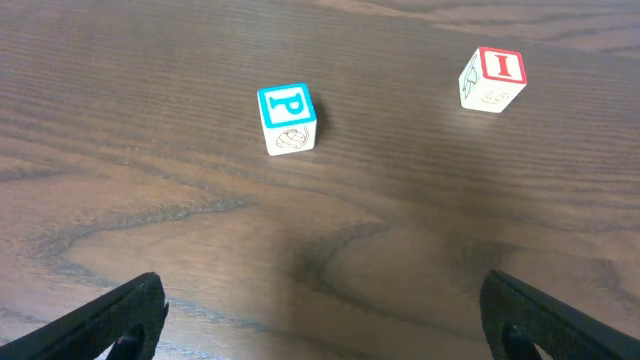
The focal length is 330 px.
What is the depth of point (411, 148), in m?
0.216
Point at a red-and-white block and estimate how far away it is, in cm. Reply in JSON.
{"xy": [492, 81], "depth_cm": 20.7}
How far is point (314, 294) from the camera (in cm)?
17.2
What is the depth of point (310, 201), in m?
0.195
